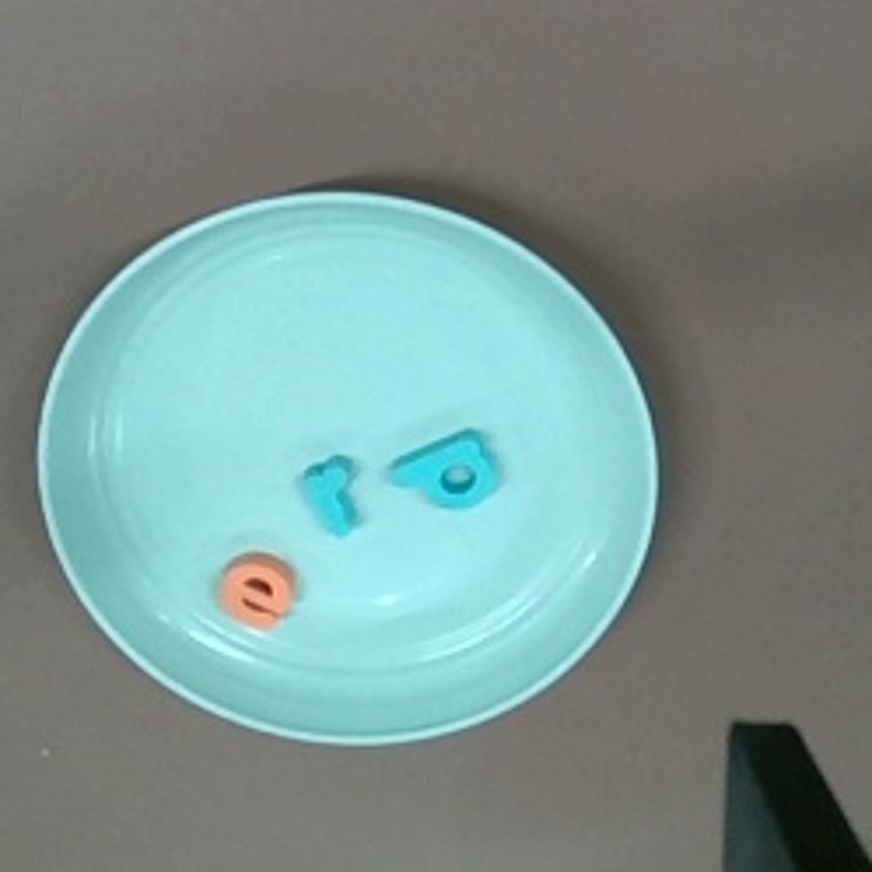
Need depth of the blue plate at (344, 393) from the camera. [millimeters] 445 millimeters
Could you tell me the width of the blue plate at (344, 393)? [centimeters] 19.8 centimeters
